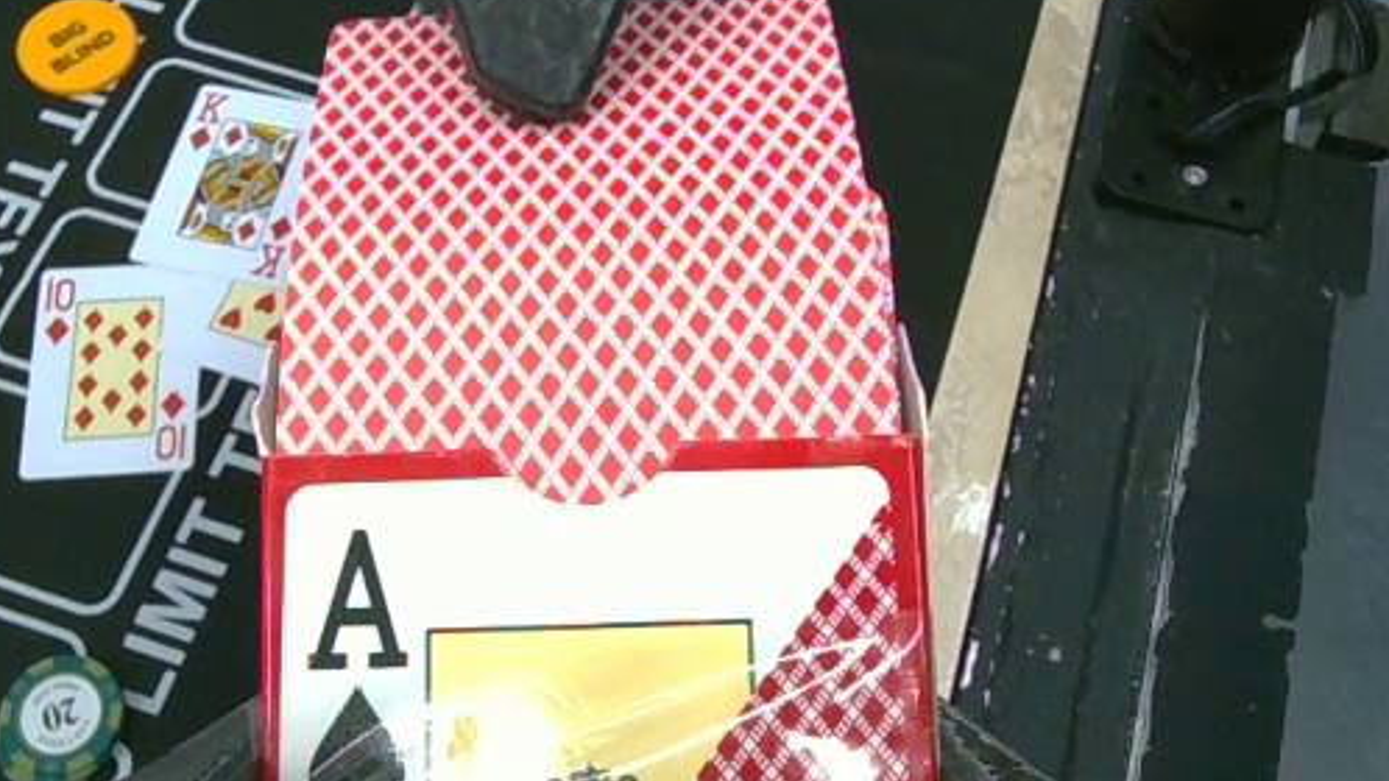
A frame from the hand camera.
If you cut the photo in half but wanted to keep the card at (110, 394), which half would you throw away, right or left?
Right.

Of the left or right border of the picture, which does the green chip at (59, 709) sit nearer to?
Left.

